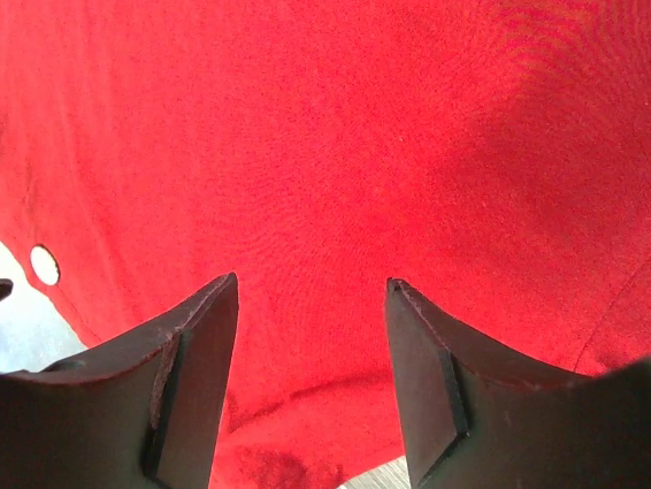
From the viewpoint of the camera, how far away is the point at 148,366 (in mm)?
73

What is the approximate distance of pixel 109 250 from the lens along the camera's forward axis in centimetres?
39.1

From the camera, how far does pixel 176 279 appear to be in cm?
35.7

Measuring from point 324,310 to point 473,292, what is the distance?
9.6 cm

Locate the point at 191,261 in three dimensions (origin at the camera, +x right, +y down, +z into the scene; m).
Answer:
(-0.102, 0.013, 0.341)

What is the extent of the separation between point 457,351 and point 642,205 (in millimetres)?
143

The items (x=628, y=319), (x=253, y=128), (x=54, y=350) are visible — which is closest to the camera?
(x=628, y=319)

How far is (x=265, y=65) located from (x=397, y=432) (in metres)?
0.23

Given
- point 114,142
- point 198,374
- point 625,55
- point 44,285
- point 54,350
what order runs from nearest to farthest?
point 198,374 → point 625,55 → point 114,142 → point 44,285 → point 54,350

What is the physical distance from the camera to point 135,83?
0.31 metres

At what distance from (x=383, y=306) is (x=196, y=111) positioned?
0.17 m

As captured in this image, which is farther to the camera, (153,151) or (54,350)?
(54,350)

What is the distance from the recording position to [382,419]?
0.28 m

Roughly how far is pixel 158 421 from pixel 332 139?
0.19 m

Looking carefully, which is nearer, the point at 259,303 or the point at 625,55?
the point at 625,55

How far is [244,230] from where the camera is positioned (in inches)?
11.85

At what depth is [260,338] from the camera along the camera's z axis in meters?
0.33

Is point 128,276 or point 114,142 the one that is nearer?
point 114,142

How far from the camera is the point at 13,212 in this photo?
1.522ft

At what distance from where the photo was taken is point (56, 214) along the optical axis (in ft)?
1.38

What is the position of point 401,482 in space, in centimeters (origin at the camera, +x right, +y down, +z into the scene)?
(5.1, 16.0, 30.6)

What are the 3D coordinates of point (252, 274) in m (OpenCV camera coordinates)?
(-0.050, 0.020, 0.310)

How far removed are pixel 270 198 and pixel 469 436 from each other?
227 mm
